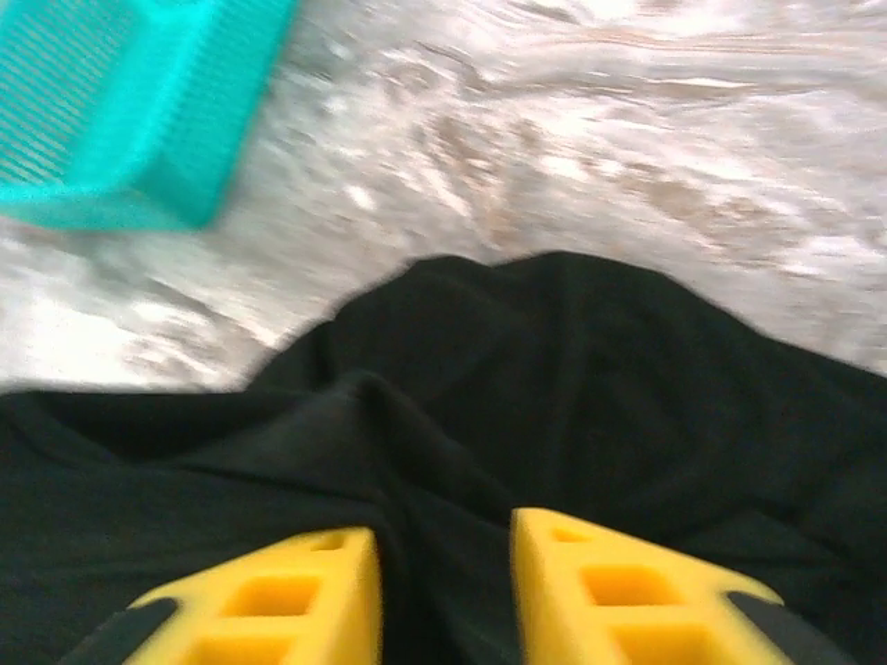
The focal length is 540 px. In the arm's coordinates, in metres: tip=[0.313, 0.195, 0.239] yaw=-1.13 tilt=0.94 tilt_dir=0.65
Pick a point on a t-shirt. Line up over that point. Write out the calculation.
T-shirt: at (555, 360)
Going straight down, the gripper lands at: (572, 582)
Gap right in the picture ~ 0.006 m, ignoring height (the point only appears left of the landing spot because of the viewpoint)
Gap up in the picture ~ 0.112 m
Picture right, in the arm's axes = (cos(yaw), sin(yaw)) = (cos(-1.13), sin(-1.13)) = (0.427, -0.904)
Picture up, in the arm's axes = (-sin(yaw), cos(yaw)) = (0.904, 0.427)
Move = gap right * picture right + gap up * picture up = 0.006 * (0.427, -0.904) + 0.112 * (0.904, 0.427) = (0.104, 0.042) m
New position = tip + move = (0.313, 0.195) + (0.104, 0.042) = (0.417, 0.237) m
Distance to move = sqrt(0.104**2 + 0.042**2) = 0.112 m
Lined up already (within 0.02 m)? 0.112 >= 0.02, so no
